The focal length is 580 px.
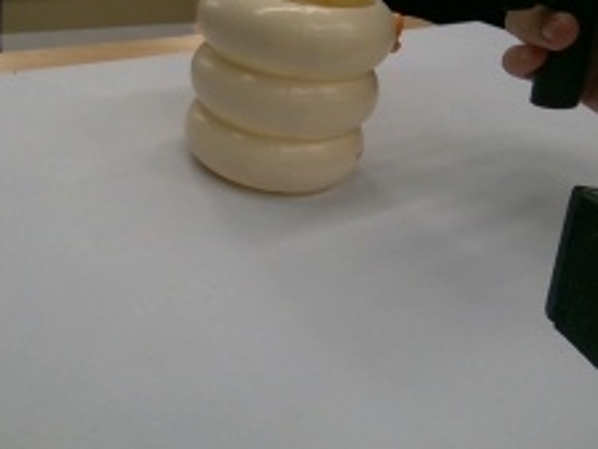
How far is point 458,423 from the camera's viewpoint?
0.672 feet

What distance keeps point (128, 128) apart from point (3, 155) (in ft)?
0.257

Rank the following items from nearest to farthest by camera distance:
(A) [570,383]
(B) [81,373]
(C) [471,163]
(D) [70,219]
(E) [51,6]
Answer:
(B) [81,373]
(A) [570,383]
(D) [70,219]
(C) [471,163]
(E) [51,6]

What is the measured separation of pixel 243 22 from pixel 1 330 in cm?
16.8

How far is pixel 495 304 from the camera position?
264 mm

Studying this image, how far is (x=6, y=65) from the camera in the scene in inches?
16.74

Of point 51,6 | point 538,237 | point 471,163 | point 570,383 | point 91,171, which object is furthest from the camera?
point 51,6

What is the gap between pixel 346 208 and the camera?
308 millimetres

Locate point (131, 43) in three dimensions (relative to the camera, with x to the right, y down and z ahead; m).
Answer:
(-0.160, -0.173, 0.524)

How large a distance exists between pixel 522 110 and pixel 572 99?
0.561ft

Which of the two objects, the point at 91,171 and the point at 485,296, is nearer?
the point at 485,296

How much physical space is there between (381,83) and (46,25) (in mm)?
1296

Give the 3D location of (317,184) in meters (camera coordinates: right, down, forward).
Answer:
(0.008, -0.021, 0.308)

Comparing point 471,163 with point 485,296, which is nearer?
point 485,296

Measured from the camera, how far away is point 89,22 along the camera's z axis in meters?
1.522

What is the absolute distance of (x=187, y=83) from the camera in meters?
0.413

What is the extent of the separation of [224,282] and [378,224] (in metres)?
0.097

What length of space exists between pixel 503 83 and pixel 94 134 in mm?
372

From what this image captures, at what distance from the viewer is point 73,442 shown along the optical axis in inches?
6.48

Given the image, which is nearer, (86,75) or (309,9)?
(309,9)

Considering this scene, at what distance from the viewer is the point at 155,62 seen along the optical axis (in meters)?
0.441

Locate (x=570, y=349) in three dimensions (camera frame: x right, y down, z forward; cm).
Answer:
(10.4, 4.9, 25.0)

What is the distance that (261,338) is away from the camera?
217 mm
